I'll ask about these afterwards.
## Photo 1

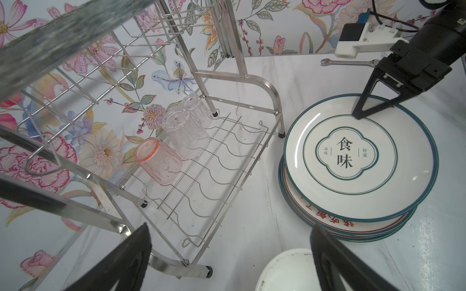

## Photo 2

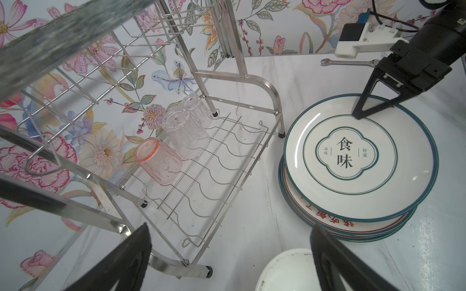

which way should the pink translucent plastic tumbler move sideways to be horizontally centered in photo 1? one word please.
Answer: Right
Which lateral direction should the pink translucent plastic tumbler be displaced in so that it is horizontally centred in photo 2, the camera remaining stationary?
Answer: Right
